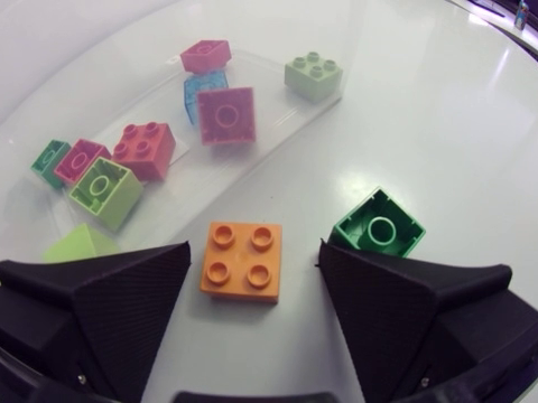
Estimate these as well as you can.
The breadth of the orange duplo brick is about 3 cm.
